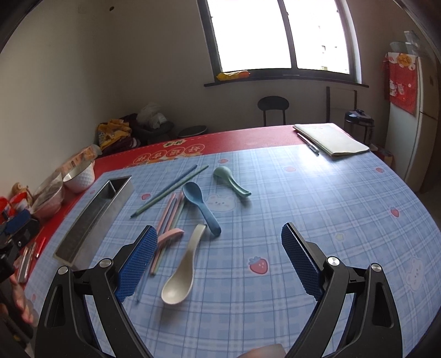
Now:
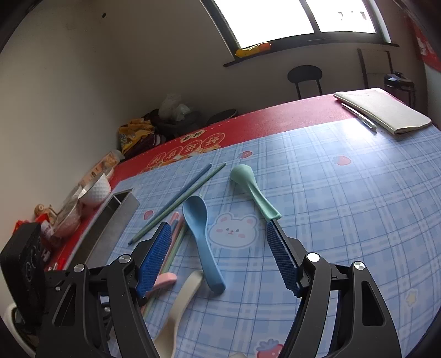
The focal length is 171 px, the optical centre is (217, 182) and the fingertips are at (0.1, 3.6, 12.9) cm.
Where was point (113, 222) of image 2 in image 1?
[116, 199]
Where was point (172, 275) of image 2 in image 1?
[179, 229]
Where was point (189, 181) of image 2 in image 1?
[180, 175]
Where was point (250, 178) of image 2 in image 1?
[230, 174]
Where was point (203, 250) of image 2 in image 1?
[204, 210]
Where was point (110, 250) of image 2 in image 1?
[110, 223]
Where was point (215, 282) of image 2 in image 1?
[216, 226]
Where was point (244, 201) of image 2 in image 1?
[225, 188]
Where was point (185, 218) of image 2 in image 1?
[185, 195]
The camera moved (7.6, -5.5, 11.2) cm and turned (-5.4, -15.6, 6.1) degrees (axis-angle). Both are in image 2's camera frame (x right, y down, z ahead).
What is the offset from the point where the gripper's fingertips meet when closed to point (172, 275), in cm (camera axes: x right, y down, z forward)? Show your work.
Match in image 1: (179, 229)
Lens distortion: too large to triangulate
Depth ≈ 17.6 cm
Right of the camera ≈ -5.4 cm
Down from the camera ≈ 11.0 cm
Offset = (right, down, depth) − fingertips = (-5.4, 11.0, 17.6) − (0.1, 3.6, 12.9) = (-5.5, 7.4, 4.7) cm
Between the fingers? no
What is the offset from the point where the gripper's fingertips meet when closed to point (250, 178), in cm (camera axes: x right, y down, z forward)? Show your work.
Match in image 1: (230, 174)
Lens distortion: small
Corrected for the turn = (230, 174) rotated by (5.4, 15.6, -6.1) degrees = (277, 153)
Shift in x = 277 − 250 = 27 px
Pixels from centre = 277 − 217 = 60 px
Depth = (focal length × move right − pixels from centre × move ahead) / shift = (171 × 7.6 − 60 × 11.2) / 27 = (1299.6 − 672) / 27 = 627.6 / 27 = 23.2 cm
Right of the camera = (x − centre x) × depth / focal length = (250 − 217) × 23.2 / 171 = 4.5 cm
Down from the camera = (y − centre y) × depth / focal length = (178 − 182) × 23.2 / 171 = -0.5 cm
Offset = (right, down, depth) − fingertips = (4.5, -0.5, 23.2) − (0.1, 3.6, 12.9) = (4.4, -4.1, 10.3) cm
Between the fingers? no
